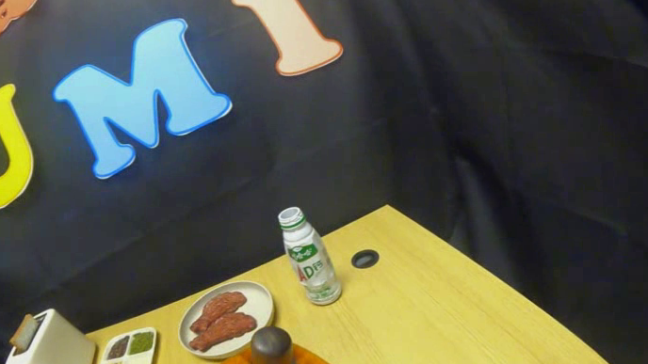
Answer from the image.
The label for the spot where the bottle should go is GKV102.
Prompt: Camera-to-point located at x=271, y=360 range? Give it in meters. A rough figure will do. Return JSON.
Response: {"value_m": 0.09}

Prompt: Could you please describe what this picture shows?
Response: A light wooden table holds a plate of brown meat-like food, a white and green bottle, a small divided dish and a white container, in front of a dark cloth with large colourful letters.

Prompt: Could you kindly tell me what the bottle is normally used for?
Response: It is normally used for holding a drink or other liquid.

Prompt: How far off is the spot at pixel x=46, y=356 from whoever took this picture? Give it in meters. A rough figure will do. Return JSON.
Response: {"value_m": 0.30}

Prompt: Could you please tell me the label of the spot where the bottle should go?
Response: The label is GKV102.

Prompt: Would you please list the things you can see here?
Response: I can see a wooden table, a bottle, a plate of food, a divided dish, a white container, a dark cloth and colourful letters.

Prompt: From the camera's point of view, is the spot at pixel x=63, y=154 or the spot at pixel x=483, y=319 farther away? Return JSON.
Response: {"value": "spot at pixel x=63, y=154"}

